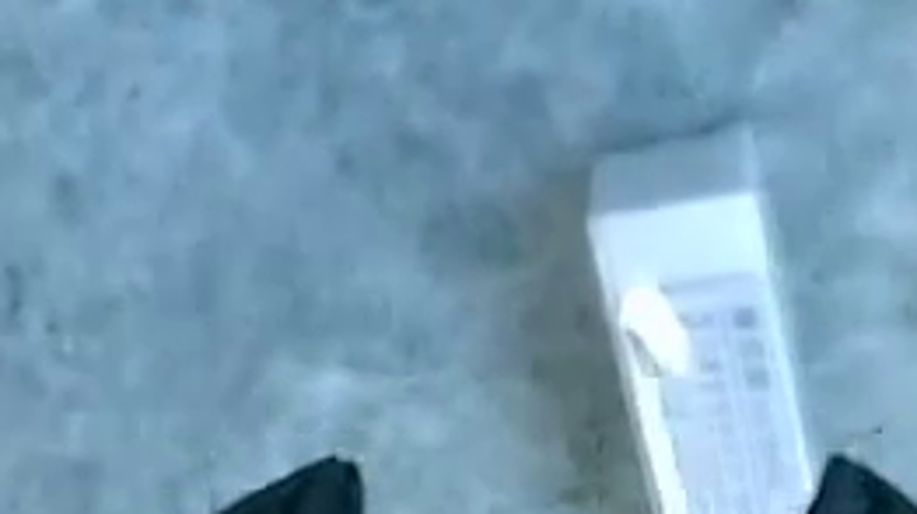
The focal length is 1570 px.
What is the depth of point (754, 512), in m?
0.15
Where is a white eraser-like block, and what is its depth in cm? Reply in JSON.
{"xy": [680, 218], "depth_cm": 14.1}
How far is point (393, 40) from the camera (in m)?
0.15
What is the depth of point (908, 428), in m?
0.17
